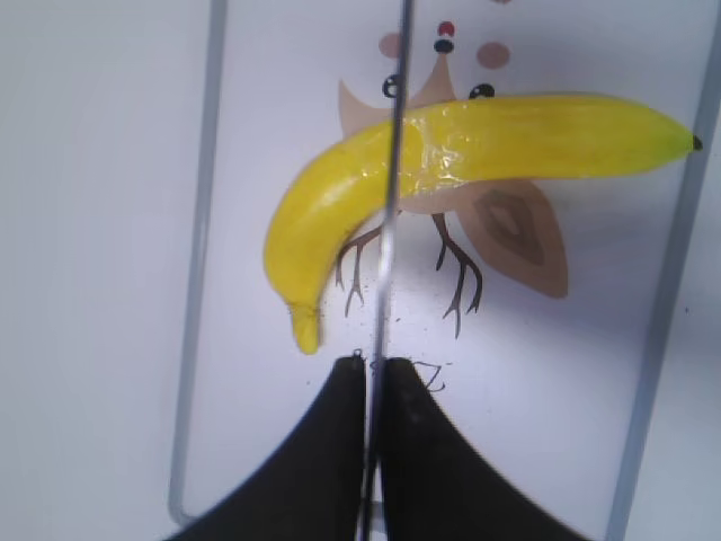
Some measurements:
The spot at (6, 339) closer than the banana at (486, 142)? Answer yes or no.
no
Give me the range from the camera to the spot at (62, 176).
I'd say 0.29 m.
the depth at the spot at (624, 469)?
I'd say 0.25 m.
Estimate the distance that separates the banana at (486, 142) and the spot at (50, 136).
I'd say 0.22 m.
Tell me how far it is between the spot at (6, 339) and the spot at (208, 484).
Best guess: 0.14 m.
